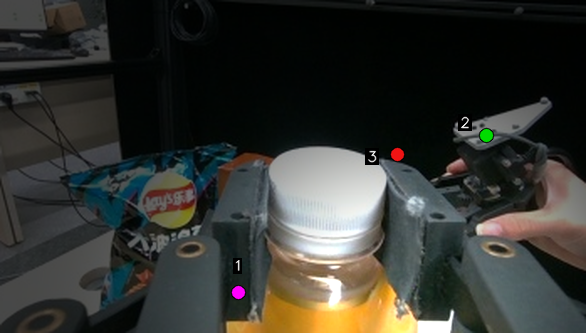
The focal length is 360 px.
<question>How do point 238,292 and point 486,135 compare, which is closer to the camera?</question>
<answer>Point 238,292.</answer>
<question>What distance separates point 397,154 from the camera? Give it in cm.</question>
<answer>116 cm.</answer>
